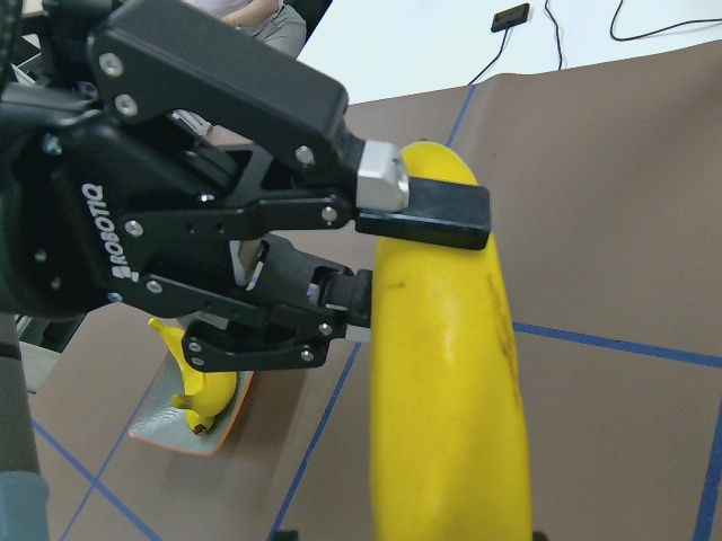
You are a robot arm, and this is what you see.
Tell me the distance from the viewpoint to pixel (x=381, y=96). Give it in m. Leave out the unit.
1.161
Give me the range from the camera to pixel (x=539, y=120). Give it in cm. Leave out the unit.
70.2
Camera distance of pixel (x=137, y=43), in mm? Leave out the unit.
141
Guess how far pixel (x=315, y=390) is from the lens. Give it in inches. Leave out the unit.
26.9
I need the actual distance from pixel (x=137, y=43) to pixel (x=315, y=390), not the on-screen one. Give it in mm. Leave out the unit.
587
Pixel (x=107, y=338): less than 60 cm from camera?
no
